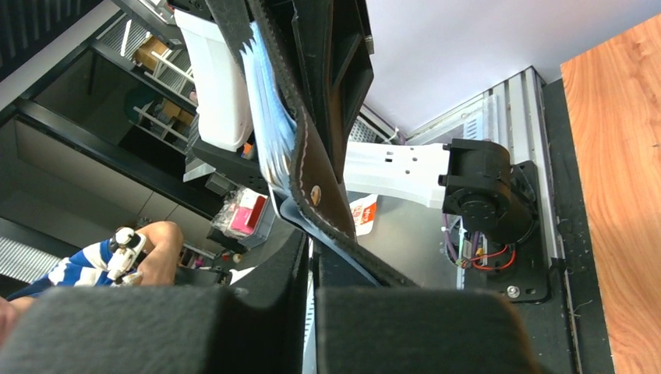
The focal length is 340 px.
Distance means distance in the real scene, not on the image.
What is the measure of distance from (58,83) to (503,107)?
465.0 cm

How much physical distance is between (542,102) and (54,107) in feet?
14.896

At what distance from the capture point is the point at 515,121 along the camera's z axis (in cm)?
53.9

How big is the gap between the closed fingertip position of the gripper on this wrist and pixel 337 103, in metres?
0.060

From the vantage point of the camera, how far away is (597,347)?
313 mm

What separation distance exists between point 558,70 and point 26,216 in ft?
14.946

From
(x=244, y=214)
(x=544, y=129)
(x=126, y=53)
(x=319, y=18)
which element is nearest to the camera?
(x=319, y=18)

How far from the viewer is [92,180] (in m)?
3.808

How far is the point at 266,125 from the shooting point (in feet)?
0.317

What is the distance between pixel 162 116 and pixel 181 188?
105.0 centimetres

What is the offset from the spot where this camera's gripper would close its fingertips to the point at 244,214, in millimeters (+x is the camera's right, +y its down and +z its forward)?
(-878, 297, 3422)

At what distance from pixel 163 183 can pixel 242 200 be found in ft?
3.630

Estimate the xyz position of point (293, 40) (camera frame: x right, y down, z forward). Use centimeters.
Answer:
(-1.4, -5.9, 13.7)

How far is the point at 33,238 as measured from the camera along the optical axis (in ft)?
10.064

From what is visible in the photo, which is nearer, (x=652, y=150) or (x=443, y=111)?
(x=652, y=150)

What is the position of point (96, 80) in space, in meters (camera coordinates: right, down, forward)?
(-2.843, -1.284, 4.083)

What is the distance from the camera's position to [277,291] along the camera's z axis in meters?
0.073

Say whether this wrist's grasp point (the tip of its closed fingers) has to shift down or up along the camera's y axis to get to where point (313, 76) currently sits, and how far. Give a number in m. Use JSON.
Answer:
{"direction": "up", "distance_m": 0.064}

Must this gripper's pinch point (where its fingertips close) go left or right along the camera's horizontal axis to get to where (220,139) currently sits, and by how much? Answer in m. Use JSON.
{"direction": "left", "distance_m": 0.123}

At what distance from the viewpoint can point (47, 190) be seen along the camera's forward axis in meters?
3.684

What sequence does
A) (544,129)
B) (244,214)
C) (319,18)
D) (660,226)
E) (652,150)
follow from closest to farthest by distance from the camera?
(319,18) < (660,226) < (652,150) < (544,129) < (244,214)

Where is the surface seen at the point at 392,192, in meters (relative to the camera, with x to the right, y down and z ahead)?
(0.078, 0.009, 0.403)

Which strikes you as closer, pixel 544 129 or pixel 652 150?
pixel 652 150

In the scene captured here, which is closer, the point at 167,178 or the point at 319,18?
the point at 319,18

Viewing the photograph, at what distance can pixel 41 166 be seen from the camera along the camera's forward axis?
3.690 m

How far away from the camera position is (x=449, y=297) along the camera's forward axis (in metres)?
0.033

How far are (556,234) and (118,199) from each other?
14.712 feet
